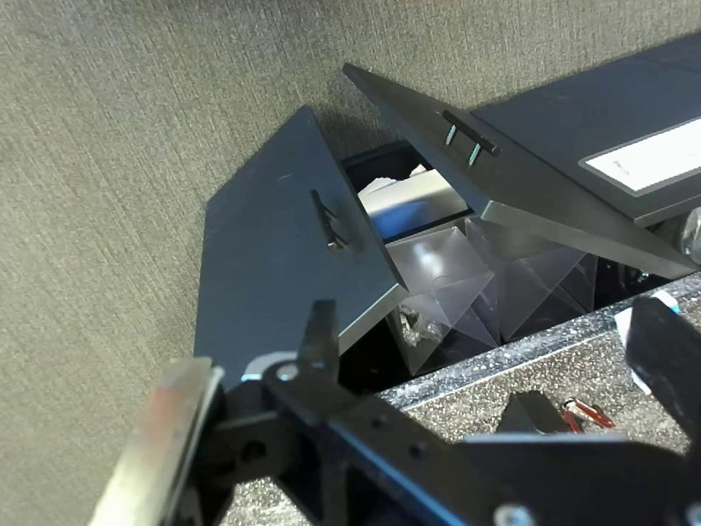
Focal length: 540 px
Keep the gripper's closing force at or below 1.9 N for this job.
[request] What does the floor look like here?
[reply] Grey-beige, carpet-like, with a fine texture
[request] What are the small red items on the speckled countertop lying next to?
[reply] A small black object
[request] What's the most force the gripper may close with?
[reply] The gripper may close with at most 1.9 N.
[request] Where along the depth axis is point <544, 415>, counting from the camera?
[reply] The depth is 53.7 centimeters.
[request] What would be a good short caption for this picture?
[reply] Gripper above an open dark cabinet
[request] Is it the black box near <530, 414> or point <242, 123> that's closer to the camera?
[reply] The black box near <530, 414> is closer to the camera.
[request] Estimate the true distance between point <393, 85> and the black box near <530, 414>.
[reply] About 73.3 centimeters, straight-line.
